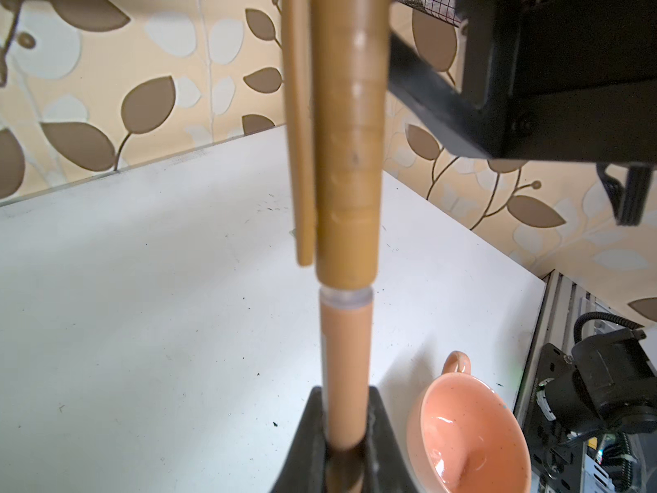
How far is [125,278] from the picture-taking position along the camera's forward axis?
386 mm

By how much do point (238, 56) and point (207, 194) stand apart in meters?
0.288

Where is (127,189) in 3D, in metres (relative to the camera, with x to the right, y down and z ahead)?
(-0.339, -0.090, 0.489)

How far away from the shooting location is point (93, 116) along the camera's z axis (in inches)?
18.34

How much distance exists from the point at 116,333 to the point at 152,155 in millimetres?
361

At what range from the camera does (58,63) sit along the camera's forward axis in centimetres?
40.7

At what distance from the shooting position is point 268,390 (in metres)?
0.330

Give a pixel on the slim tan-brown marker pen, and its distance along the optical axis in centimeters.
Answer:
[346, 367], 6.2 centimeters

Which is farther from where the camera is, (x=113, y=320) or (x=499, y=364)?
(x=499, y=364)

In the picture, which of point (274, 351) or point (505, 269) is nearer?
point (274, 351)

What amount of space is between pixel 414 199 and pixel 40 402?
0.649 m

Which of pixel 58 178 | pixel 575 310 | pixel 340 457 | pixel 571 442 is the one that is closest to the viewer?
pixel 340 457

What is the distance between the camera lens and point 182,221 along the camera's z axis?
466 mm

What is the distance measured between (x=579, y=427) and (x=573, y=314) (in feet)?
0.820

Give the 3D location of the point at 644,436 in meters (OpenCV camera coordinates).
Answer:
(0.457, 0.256, 0.366)

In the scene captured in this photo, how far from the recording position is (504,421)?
0.288m

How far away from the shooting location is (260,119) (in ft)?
2.325

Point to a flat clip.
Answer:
(299,149)

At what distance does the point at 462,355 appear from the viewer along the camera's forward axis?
0.327 meters
